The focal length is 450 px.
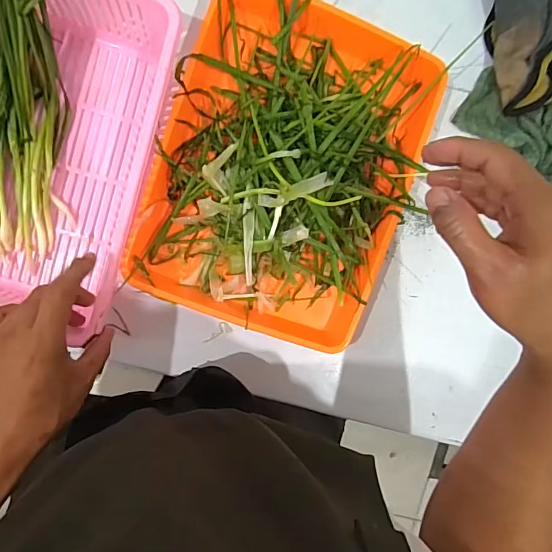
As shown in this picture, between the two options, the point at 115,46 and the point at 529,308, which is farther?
the point at 115,46

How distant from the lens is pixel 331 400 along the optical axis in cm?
50.0

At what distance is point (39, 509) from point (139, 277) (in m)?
0.247

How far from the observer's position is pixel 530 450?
0.283m

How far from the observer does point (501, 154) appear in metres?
0.261

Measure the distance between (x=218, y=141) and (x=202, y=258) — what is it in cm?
11.8

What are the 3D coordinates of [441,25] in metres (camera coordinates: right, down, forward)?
(0.180, -0.270, 0.500)

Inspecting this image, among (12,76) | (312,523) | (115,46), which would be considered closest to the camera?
(312,523)

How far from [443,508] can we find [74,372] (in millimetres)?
310

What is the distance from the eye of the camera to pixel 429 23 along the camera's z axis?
1.638ft

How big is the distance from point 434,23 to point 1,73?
435 mm

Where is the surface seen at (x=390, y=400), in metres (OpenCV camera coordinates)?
(0.132, 0.145, 0.507)

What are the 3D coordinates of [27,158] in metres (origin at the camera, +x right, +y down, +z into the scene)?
(-0.238, -0.111, 0.449)

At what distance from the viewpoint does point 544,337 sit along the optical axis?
0.251 meters

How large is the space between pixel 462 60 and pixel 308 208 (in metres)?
0.252

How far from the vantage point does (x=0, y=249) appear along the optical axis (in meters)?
0.461

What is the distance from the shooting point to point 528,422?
0.282 metres

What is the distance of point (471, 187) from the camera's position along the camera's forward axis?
32.4 cm

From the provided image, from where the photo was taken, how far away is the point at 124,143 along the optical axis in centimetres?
47.6

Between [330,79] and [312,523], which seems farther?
[330,79]

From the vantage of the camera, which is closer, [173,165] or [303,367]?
[173,165]

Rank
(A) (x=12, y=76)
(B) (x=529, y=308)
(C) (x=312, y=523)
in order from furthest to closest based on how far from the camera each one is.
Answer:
(A) (x=12, y=76)
(B) (x=529, y=308)
(C) (x=312, y=523)

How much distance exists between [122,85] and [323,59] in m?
0.206
